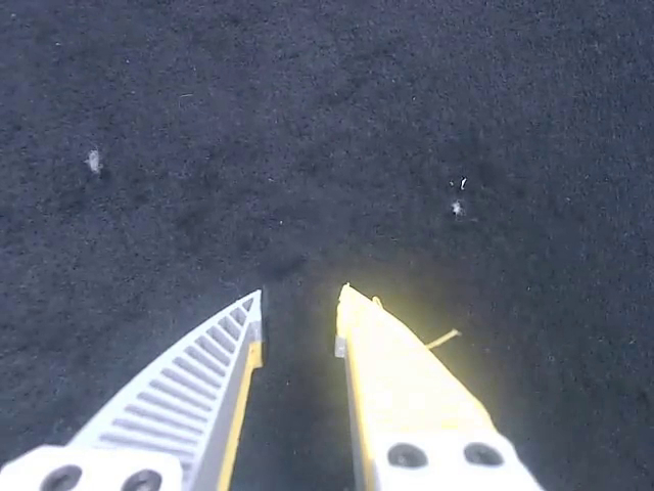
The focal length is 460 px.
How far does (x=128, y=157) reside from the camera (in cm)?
19.4

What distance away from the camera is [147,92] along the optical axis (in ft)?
0.668

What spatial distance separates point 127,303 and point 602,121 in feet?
0.938

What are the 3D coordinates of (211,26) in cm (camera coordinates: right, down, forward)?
(-4.9, -10.1, 22.2)

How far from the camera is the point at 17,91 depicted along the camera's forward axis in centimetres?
18.8

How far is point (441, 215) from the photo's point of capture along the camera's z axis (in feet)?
0.756

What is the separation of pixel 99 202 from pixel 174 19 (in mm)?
95

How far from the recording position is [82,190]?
0.185m

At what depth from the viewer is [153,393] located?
9.4 centimetres

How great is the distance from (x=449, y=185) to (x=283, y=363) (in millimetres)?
122

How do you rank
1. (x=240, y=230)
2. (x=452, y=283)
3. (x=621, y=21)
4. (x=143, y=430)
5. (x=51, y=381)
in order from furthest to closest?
(x=621, y=21) > (x=452, y=283) > (x=240, y=230) > (x=51, y=381) > (x=143, y=430)

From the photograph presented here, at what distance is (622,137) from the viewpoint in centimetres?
28.7

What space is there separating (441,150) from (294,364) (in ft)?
0.435

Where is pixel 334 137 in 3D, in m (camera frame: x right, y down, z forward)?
(0.009, -0.049, 0.225)

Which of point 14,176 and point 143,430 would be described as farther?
point 14,176

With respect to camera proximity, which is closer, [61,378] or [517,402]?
[61,378]

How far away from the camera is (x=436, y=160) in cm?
23.9

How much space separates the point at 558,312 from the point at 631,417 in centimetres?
6.2

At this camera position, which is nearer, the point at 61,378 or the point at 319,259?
the point at 61,378

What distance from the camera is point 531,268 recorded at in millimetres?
238

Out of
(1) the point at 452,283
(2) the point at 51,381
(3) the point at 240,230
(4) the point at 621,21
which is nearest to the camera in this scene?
(2) the point at 51,381

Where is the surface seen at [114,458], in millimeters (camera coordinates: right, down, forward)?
(-31, 34, 72)

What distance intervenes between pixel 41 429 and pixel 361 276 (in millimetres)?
133
